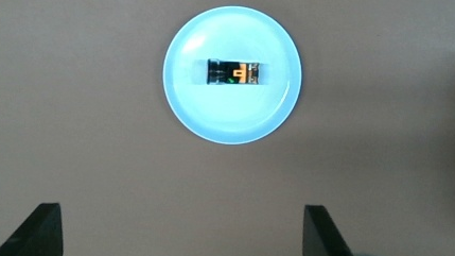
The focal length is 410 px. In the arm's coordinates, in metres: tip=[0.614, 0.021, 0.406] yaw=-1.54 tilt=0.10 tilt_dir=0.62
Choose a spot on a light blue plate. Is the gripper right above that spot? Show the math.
Light blue plate: at (227, 113)
Spot straight below the gripper: (218, 116)
Gap right in the image ≈ 0.013 m
Gap up in the image ≈ 0.004 m
Image right, in the arm's axes = (cos(yaw), sin(yaw)) = (cos(-1.54), sin(-1.54)) = (0.031, -1.000)
Image up, in the arm's axes = (-sin(yaw), cos(yaw)) = (1.000, 0.031)
Move = gap right × image right + gap up × image up = 0.013 × (0.031, -1.000) + 0.004 × (1.000, 0.031) = (0.004, -0.013) m
New position = tip + move = (0.614, 0.021) + (0.004, -0.013) = (0.618, 0.008) m
Distance to move = √(0.004² + (-0.013)²) = 0.014 m
Lined up (within 0.02 m)? 0.014 < 0.02, so yes
